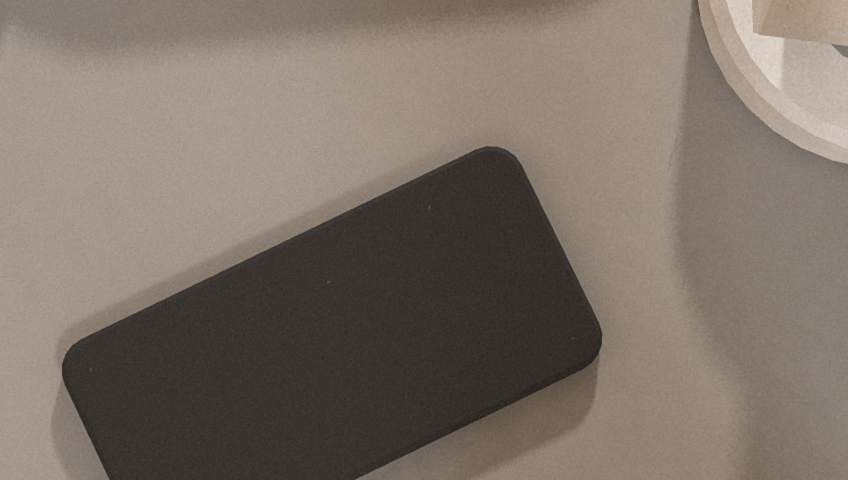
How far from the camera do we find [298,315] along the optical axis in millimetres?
803

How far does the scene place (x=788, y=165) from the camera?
81.5 cm

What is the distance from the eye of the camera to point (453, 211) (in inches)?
31.71

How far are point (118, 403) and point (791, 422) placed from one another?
195 mm

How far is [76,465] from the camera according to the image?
2.647 ft

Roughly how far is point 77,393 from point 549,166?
0.500ft

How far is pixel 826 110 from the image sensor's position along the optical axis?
2.562 feet

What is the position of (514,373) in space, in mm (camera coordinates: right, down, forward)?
(26, 38, 801)

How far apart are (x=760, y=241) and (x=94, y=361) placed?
0.197 m

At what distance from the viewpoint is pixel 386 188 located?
0.814 metres

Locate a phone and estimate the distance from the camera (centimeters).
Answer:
(344, 338), 80.2 centimeters

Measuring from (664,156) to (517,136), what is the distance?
0.043 meters

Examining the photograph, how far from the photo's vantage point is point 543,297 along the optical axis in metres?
0.803

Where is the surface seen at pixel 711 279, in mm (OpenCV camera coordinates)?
(84, 12, 811)

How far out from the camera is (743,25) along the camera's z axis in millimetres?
783
